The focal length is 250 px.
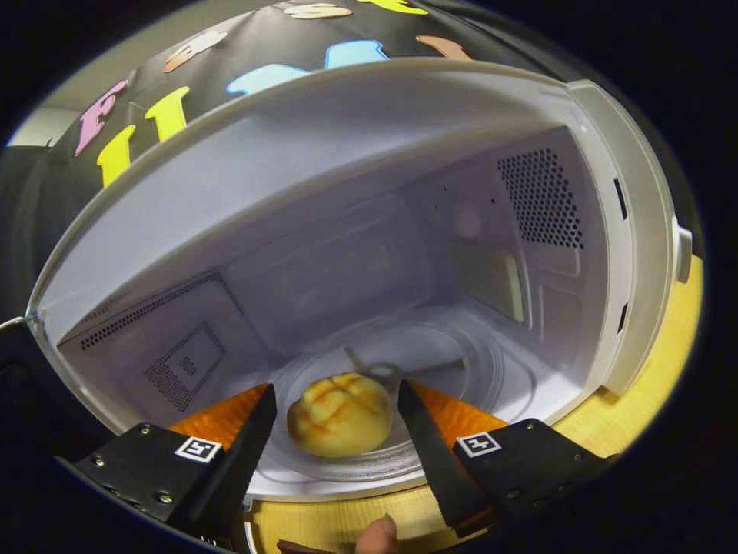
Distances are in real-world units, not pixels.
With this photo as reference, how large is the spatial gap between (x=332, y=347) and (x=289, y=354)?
2.26 inches

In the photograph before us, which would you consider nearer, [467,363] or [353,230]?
[467,363]

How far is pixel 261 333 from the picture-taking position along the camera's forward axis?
0.940ft

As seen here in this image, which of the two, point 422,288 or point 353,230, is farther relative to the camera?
point 422,288

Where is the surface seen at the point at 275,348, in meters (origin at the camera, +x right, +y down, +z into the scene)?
(-0.116, 0.104, 0.289)

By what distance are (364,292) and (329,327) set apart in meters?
0.067

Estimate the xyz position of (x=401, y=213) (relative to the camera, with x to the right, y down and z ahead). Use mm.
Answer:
(39, -84, 284)

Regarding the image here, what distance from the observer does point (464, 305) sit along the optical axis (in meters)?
0.263

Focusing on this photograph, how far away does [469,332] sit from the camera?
0.232m

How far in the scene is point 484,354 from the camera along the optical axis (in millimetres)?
198

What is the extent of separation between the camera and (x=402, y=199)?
277 mm

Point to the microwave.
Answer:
[314, 161]

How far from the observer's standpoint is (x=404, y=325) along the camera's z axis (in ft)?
0.927

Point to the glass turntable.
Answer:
(453,346)

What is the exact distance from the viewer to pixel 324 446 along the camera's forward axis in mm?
105

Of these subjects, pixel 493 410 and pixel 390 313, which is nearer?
pixel 493 410

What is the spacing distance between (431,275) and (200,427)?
0.969 ft

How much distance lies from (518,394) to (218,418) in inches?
7.43

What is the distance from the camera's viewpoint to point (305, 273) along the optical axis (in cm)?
28.5
